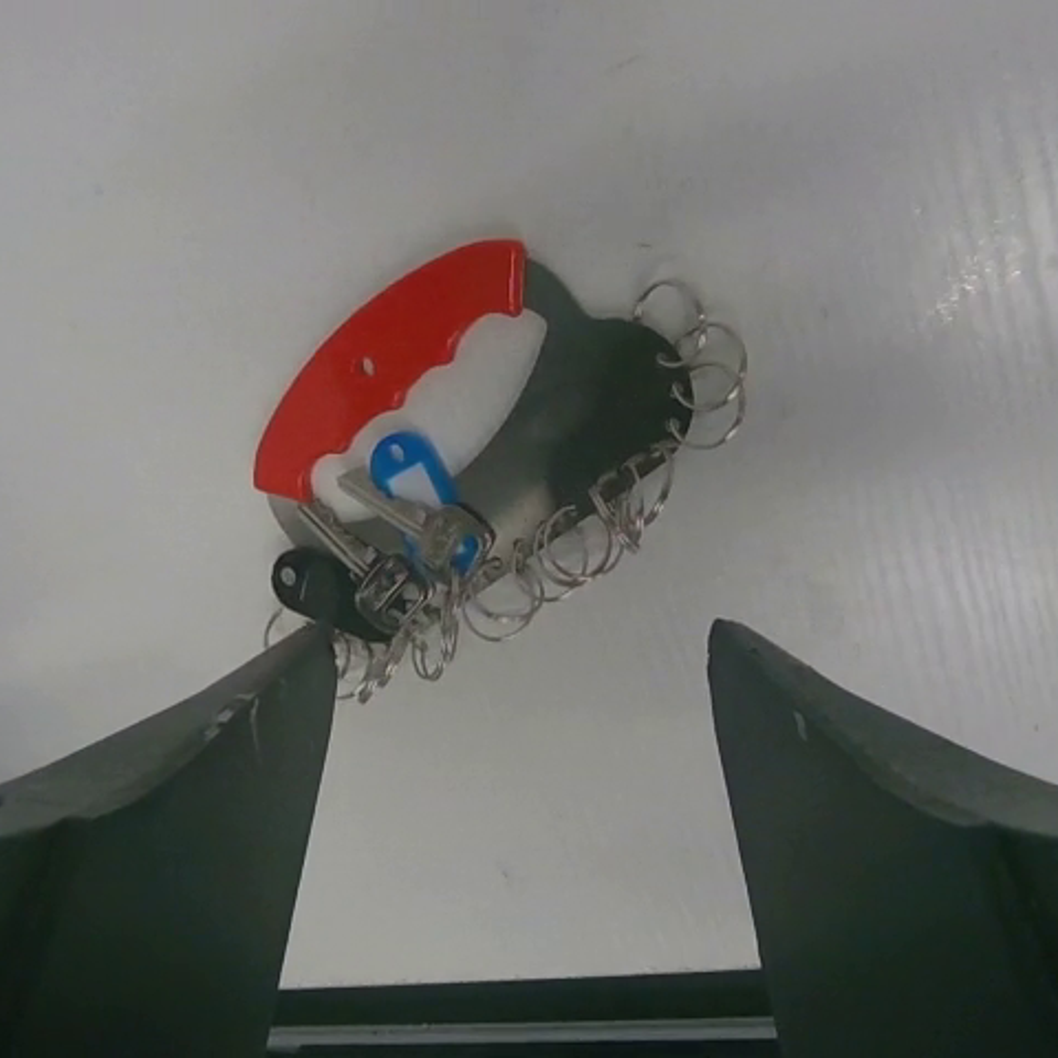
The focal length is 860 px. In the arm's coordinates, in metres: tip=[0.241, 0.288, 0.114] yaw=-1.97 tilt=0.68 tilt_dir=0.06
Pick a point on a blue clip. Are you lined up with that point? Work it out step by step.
Blue clip: pixel (402, 450)
Where the gripper would land if lowered straight down: (651, 504)
Gap right in the picture ≈ -0.076 m
Gap up in the picture ≈ 0.011 m
Picture right, in the arm's axes = (cos(yaw), sin(yaw)) = (cos(-1.97), sin(-1.97)) = (-0.389, -0.921)
Picture up, in the arm's axes = (-sin(yaw), cos(yaw)) = (0.921, -0.389)
Move = gap right × picture right + gap up × picture up = -0.076 × (-0.389, -0.921) + 0.011 × (0.921, -0.389) = (0.040, 0.066) m
Goal = tip + move = (0.241, 0.288) + (0.040, 0.066) = (0.281, 0.354) m
Distance to move = √(0.040² + 0.066²) = 0.077 m
Lined up (within 0.02 m)? 0.077 ≥ 0.02, so no
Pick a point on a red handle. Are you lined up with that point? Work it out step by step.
Red handle: pixel (406, 331)
Where the gripper would land if lowered straight down: (651, 504)
Gap right in the picture ≈ -0.073 m
Gap up in the picture ≈ 0.047 m
Picture right, in the arm's axes = (cos(yaw), sin(yaw)) = (cos(-1.97), sin(-1.97)) = (-0.389, -0.921)
Picture up, in the arm's axes = (-sin(yaw), cos(yaw)) = (0.921, -0.389)
Move = gap right × picture right + gap up × picture up = -0.073 × (-0.389, -0.921) + 0.047 × (0.921, -0.389) = (0.072, 0.049) m
Goal = tip + move = (0.241, 0.288) + (0.072, 0.049) = (0.313, 0.337) m
Distance to move = √(0.072² + 0.049²) = 0.087 m
Lined up (within 0.02 m)? 0.087 ≥ 0.02, so no
